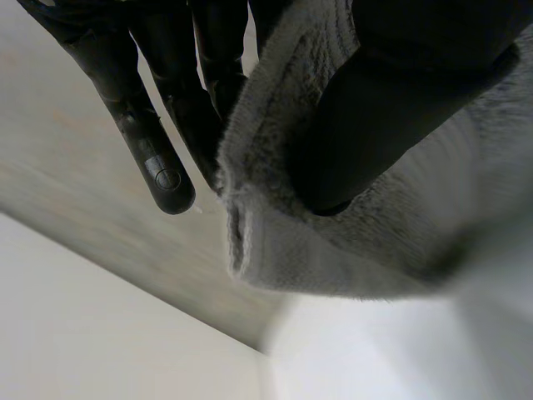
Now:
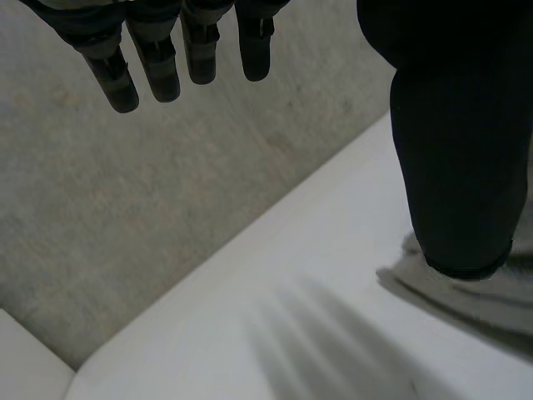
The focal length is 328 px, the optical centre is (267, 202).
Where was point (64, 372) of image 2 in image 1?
[256, 356]
